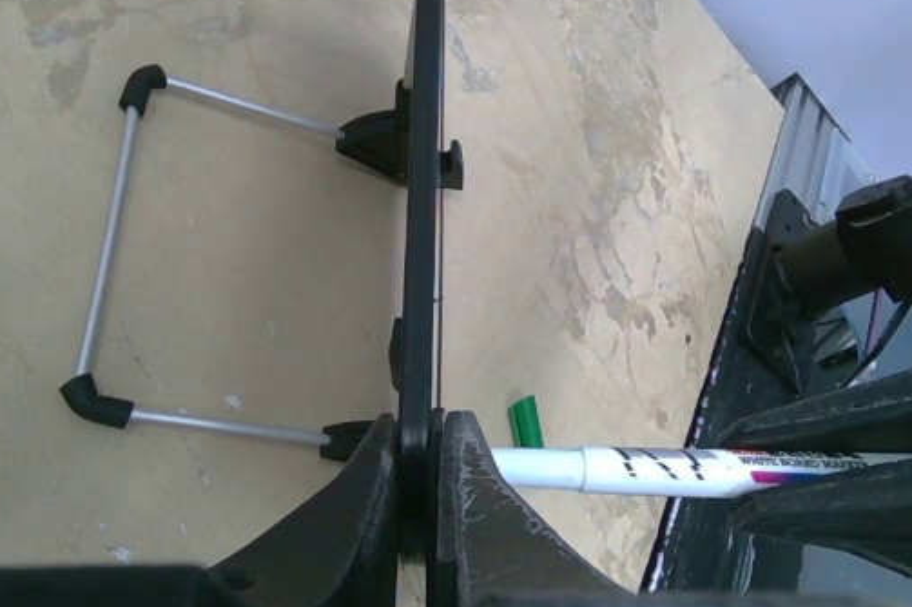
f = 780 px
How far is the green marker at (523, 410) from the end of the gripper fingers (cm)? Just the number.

26.0

